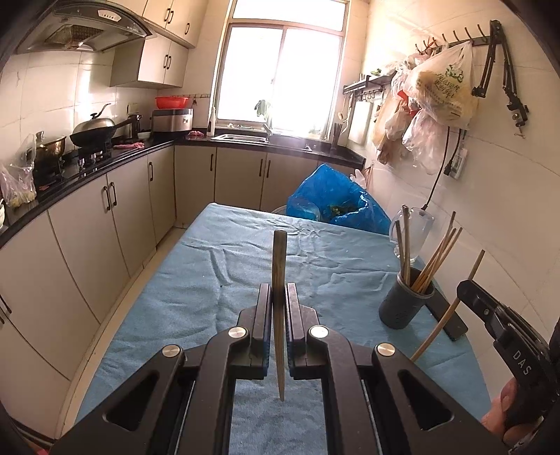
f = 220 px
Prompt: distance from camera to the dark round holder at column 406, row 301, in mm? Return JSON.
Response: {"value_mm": 315}

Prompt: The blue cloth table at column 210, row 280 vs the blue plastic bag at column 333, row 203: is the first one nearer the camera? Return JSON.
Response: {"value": true}

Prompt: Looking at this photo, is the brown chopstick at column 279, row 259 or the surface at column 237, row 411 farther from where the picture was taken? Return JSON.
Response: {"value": "surface at column 237, row 411"}

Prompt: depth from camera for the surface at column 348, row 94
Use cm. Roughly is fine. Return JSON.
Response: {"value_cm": 155}

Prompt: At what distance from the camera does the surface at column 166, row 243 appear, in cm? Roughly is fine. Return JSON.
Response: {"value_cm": 160}

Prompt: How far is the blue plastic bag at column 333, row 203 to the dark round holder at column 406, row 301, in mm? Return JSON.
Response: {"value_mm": 663}

